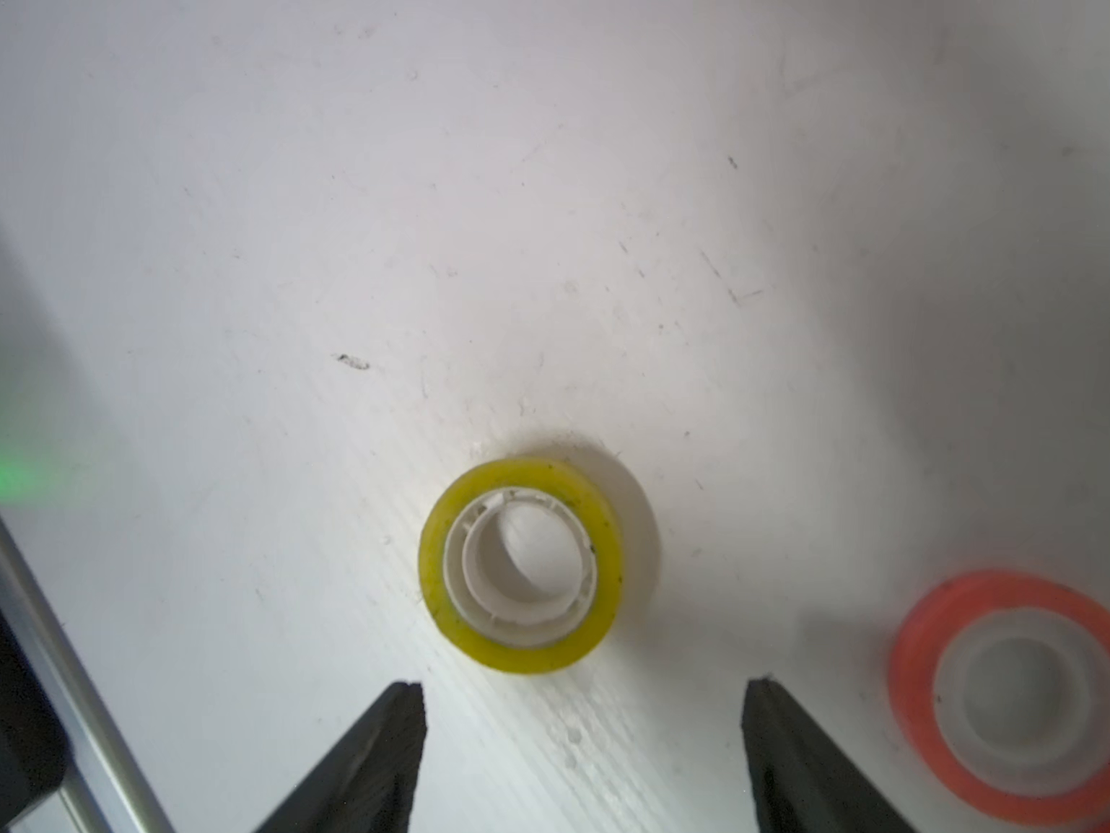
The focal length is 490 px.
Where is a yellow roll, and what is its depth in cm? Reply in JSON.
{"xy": [545, 476], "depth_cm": 11.0}
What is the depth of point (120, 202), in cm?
14.0
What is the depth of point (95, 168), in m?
0.14
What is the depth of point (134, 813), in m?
0.14
